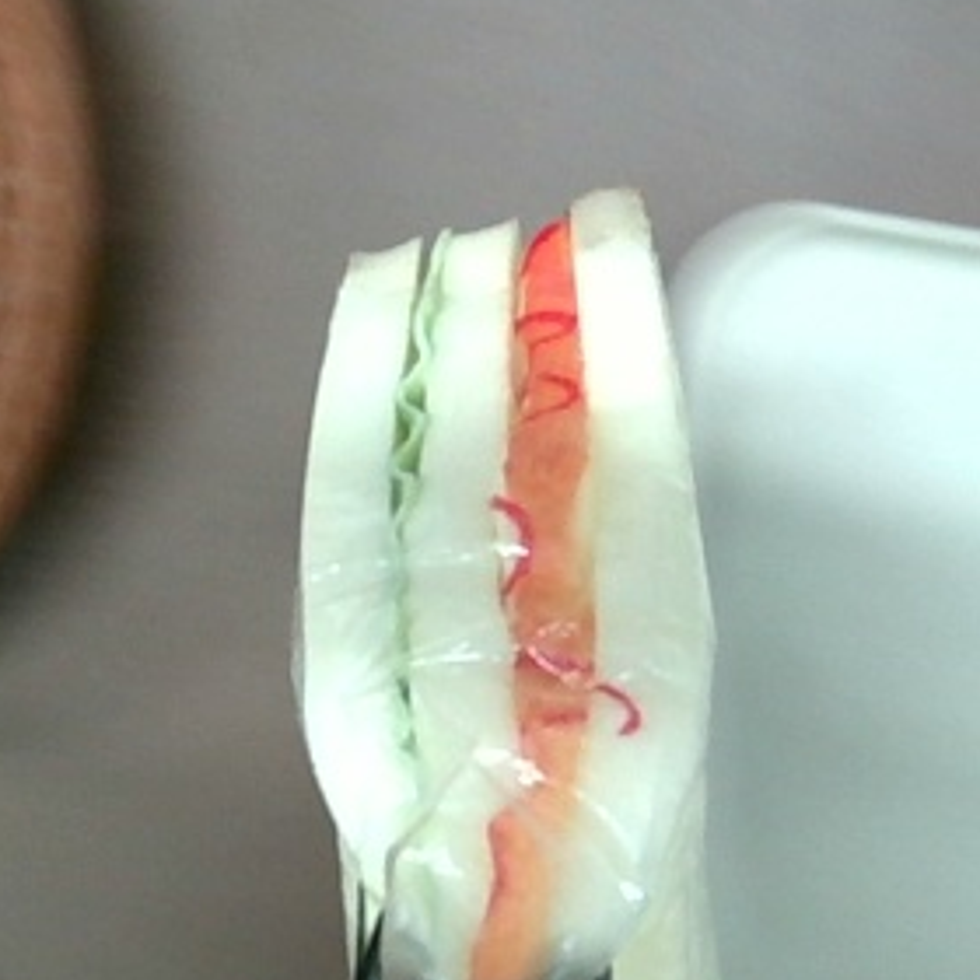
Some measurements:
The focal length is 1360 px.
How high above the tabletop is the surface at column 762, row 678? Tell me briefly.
Its height is 0.000 m.
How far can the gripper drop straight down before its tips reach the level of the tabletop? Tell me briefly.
I'd estimate 0.214 m.
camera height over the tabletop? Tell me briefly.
It's 0.359 m up.
